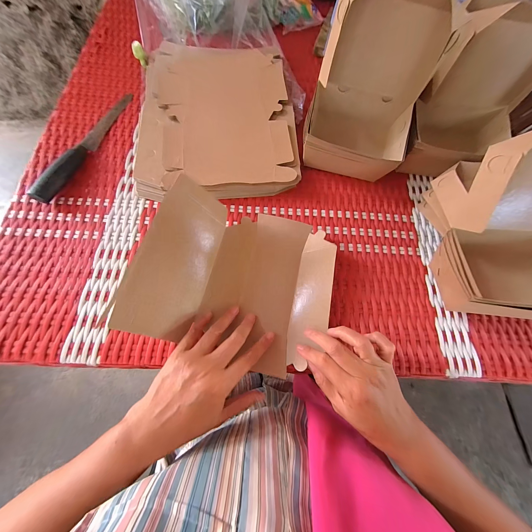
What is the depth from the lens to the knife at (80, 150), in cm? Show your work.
Opposite edges: (132, 94), (34, 200)
Real size across the line of sight ≈ 22.9 cm
Apparent size = √((132 - 34)² + (200 - 94)²) = 144 px
Focal length ≈ 230 px
Depth = focal length · real size / apparent size = 230 · 22.9 / 144 = 36.6 cm
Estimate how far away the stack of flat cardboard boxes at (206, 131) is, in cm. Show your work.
Opposite edges: (139, 120), (294, 120)
Real size across the line of sight ≈ 26.6 cm
Apparent size = 294 - 139 = 155 px
Depth = focal length · real size / apparent size = 230 · 26.6 / 155 = 39.5 cm
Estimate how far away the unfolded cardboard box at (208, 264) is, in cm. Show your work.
Opposite edges: (136, 250), (327, 327)
Real size across the line of sight ≈ 26.1 cm
Apparent size = √((327 - 136)² + (327 - 250)²) = 206 px
Depth = focal length · real size / apparent size = 230 · 26.1 / 206 = 29.1 cm
